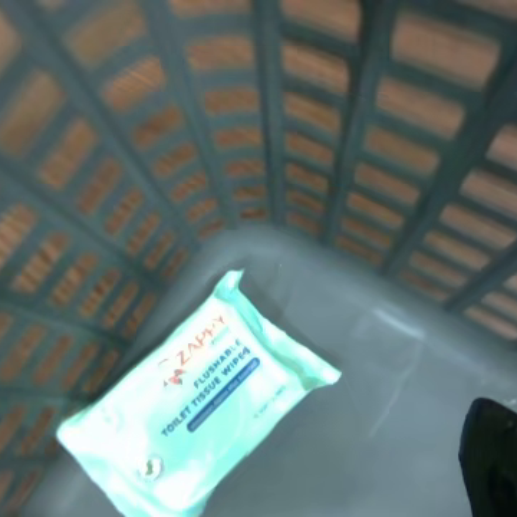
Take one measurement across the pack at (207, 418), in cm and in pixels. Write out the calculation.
Real size ≈ 7.2 cm
Opposite edges: (146, 356), (244, 457)
Apparent size = √((244 − 146)² + (457 − 356)²) = 141 px
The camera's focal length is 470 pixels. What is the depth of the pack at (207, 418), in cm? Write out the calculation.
Distance = focal length × real size / apparent size = 470 × 7.2 / 141 = 24.0 cm
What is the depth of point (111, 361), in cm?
25.7
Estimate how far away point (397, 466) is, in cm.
23.6
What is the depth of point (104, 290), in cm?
21.7
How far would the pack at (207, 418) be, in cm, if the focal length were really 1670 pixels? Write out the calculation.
Distance = focal length × real size / apparent size = 1670 × 7.2 / 141 = 85.3 cm
